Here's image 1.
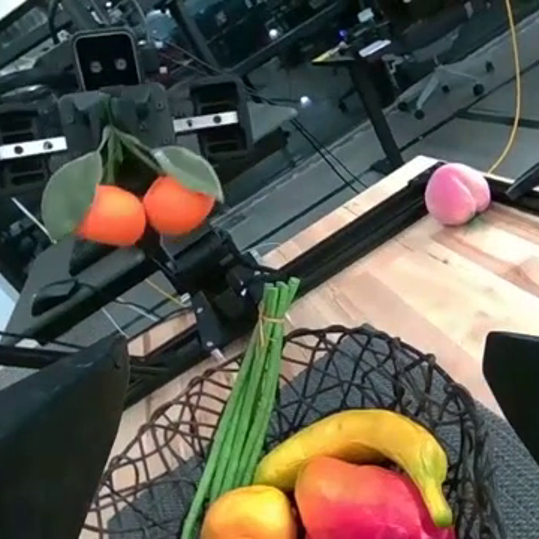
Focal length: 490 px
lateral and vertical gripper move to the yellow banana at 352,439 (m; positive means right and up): (0.056, -0.191)
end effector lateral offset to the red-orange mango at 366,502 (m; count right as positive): 0.056
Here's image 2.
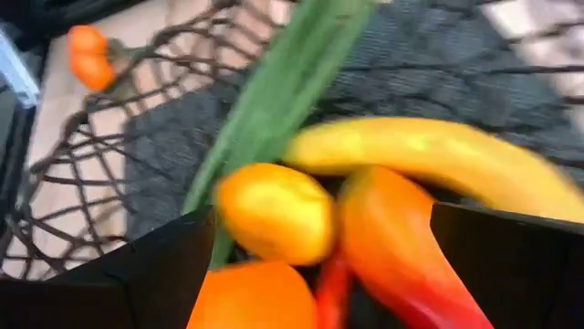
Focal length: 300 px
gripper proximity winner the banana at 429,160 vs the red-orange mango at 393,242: red-orange mango
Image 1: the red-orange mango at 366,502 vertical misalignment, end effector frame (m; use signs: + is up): -0.198
